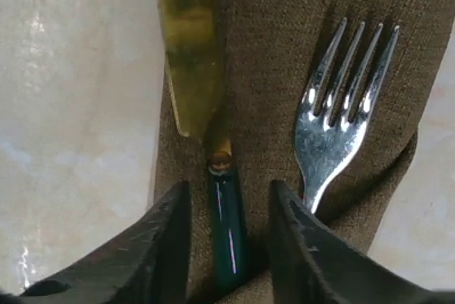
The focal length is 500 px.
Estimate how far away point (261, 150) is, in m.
0.159
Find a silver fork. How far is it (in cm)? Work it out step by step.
Location: (332, 129)
Opposite edges: (301, 100), (367, 123)
Apparent span = sqrt((367 - 301)^2 + (123 - 100)^2) = 70 px
Physical span ≈ 2.3 cm
Distance from the camera = focal length * physical span / apparent span = 500 * 2.3 / 70 = 16.4 cm
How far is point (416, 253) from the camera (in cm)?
21.3
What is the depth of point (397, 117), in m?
0.157
